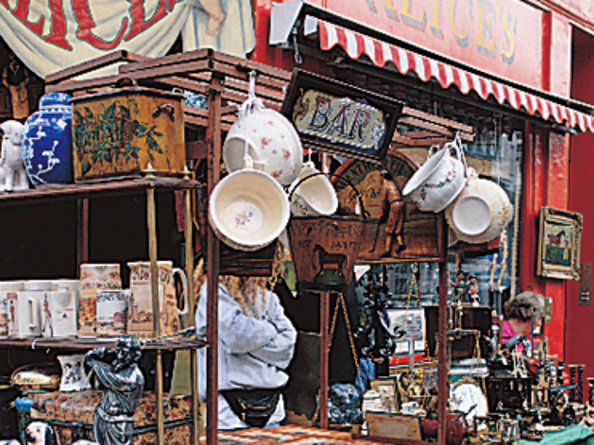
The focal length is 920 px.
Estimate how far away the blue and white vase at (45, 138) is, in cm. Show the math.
Opposite edges: (47, 93), (48, 183)
Real span: about 35.4 cm
Span in pixels = sqrt((48 - 47)^2 + (183 - 93)^2) = 90 px
Depth = focal length * real span / span in pixels = 920 * 35.4 / 90 = 361.9 cm
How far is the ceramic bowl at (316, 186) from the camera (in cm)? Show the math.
Opposite edges: (310, 161), (310, 216)
Real span: about 28.3 cm
Span in pixels = 216 - 161 = 55 px
Depth = focal length * real span / span in pixels = 920 * 28.3 / 55 = 473.4 cm
